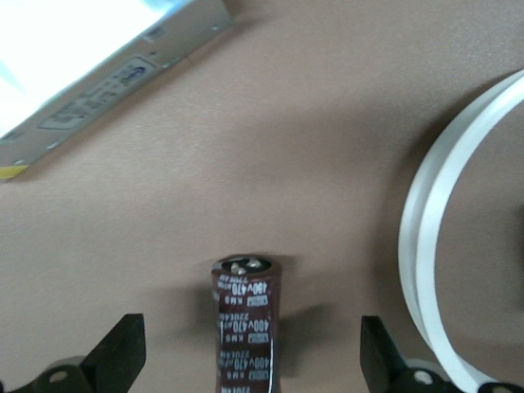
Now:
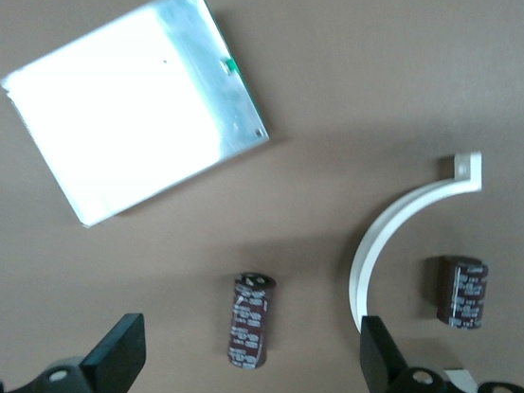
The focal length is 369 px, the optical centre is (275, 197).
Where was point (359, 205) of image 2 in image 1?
[403, 120]
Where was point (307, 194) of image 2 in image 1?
[310, 112]
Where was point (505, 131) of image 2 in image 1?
out of view
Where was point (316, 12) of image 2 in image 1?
out of view
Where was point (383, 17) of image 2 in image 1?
out of view
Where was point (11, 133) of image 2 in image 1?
out of view
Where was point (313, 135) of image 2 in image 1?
[308, 7]
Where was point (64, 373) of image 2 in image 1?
on the gripper
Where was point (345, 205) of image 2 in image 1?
[378, 123]
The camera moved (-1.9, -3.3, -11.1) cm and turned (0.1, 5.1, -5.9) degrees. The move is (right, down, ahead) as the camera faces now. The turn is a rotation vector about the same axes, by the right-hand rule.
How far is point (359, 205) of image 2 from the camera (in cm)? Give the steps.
Same point in image 1: (403, 120)
Lens distortion: small
Corrected for the turn = (403, 120) rotated by (-0.1, -5.1, 5.9) degrees = (374, 134)
Disparity in y = 134 - 205 = -71 px
Pixels from centre = 134 - 197 = -63 px
Depth = (focal length * move down - pixels from centre * move ahead) / disparity = (369 * (-3.3) - (-63) * (-11.1)) / (-71) = (-1217.7 - 699.3) / (-71) = -1917 / (-71) = 27.0 cm
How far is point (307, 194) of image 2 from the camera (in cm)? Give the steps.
Same point in image 1: (310, 112)
Lens distortion: small
Corrected for the turn = (310, 112) rotated by (-0.1, -5.1, 5.9) degrees = (286, 115)
Disparity in y = 115 - 194 = -79 px
Pixels from centre = 115 - 197 = -82 px
Depth = (focal length * move down - pixels from centre * move ahead) / disparity = (369 * (-3.3) - (-82) * (-11.1)) / (-79) = (-1217.7 - 910.2) / (-79) = -2127.9 / (-79) = 26.9 cm
